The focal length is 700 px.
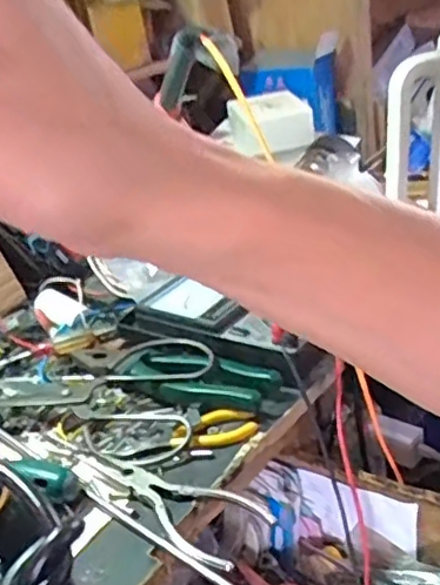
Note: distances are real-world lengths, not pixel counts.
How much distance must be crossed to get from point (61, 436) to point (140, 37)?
23.88 inches

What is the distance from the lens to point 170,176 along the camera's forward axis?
0.218 m

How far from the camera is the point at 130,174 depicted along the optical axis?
0.686ft

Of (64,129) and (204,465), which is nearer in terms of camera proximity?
(64,129)

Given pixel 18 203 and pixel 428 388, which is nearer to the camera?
pixel 18 203

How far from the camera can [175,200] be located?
0.216 meters

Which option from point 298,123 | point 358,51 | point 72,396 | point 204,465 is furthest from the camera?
point 358,51

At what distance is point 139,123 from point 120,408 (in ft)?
1.347

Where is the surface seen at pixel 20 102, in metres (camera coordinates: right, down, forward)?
(-0.050, -0.047, 0.195)

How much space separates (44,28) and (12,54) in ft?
0.046

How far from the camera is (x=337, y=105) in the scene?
1.131 m

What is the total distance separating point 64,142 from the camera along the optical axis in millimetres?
200

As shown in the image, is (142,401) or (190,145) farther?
(142,401)

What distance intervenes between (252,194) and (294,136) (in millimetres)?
679

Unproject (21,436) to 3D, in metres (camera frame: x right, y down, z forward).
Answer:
(-0.160, 0.118, 0.572)

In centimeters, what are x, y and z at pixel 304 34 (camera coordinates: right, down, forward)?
(13.1, -38.1, 112.9)

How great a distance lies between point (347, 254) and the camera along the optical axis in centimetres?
23.9

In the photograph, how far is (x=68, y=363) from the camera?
64.1 cm

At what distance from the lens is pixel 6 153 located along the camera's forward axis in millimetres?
197

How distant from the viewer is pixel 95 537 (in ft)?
1.484

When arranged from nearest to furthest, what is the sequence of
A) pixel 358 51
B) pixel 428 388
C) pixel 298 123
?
pixel 428 388
pixel 298 123
pixel 358 51

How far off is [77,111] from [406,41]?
1631mm

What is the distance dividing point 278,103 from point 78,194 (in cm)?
72.6
